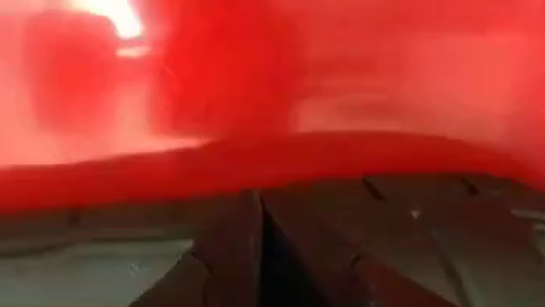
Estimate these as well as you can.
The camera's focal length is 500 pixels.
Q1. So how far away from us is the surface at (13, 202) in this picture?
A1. 5.5 in

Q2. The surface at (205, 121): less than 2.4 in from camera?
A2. nope

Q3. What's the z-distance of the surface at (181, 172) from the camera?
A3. 5.7 in

